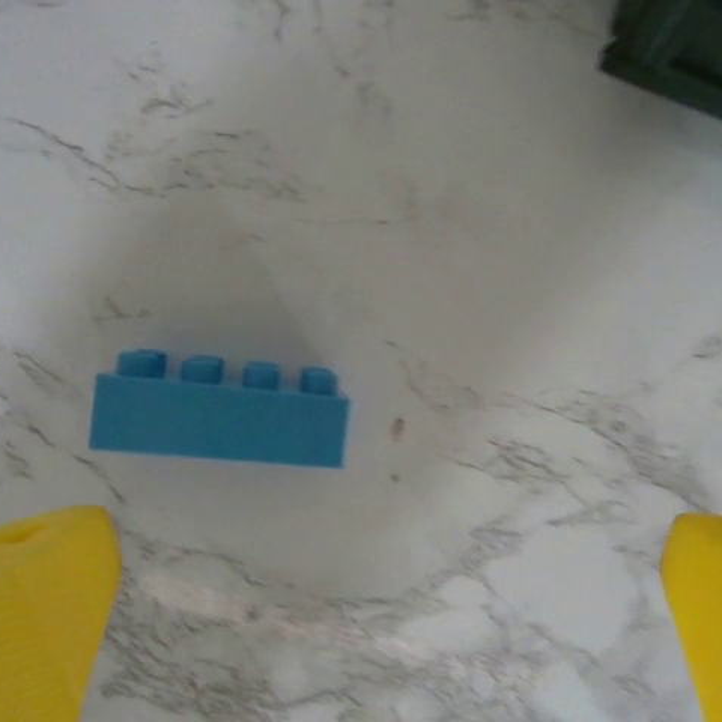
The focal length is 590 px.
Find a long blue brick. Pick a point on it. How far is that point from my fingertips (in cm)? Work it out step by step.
Where the fingertips would meet: at (390, 542), depth ≈ 9.5 cm
Long blue brick: at (197, 412), depth ≈ 14.9 cm
Forward = object depth − fingertip depth = 14.9 − 9.5 = 5.4 cm
Right of the fingertips ≈ -4.8 cm
Down from the fingertips ≈ -1.6 cm
Distance = √(forward² + right² + down²) = √(5.4² + (-4.8)² + (-1.6)²) = 7.4 cm
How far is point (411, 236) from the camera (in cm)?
18.7
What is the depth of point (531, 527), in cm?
20.1
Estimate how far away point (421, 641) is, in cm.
19.6
